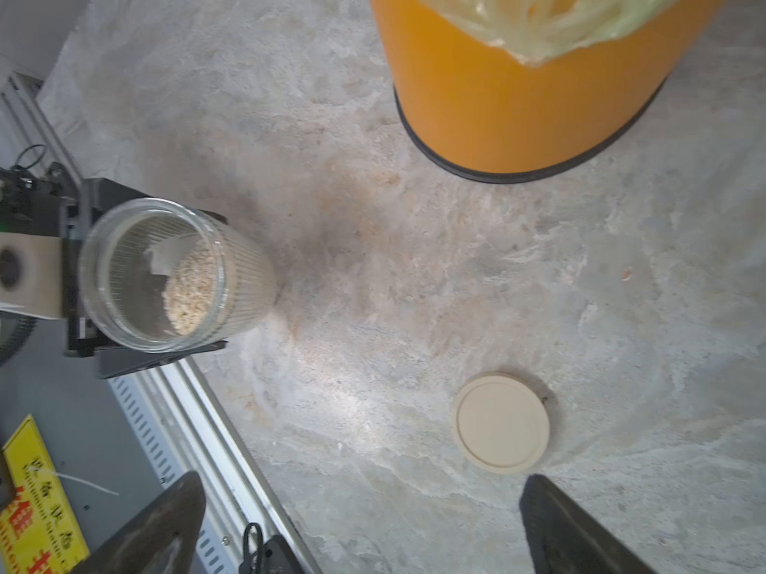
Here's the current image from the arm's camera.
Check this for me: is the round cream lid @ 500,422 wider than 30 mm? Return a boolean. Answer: true
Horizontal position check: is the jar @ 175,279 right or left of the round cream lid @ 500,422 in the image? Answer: left
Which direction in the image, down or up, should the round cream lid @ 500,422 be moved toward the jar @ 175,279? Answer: up
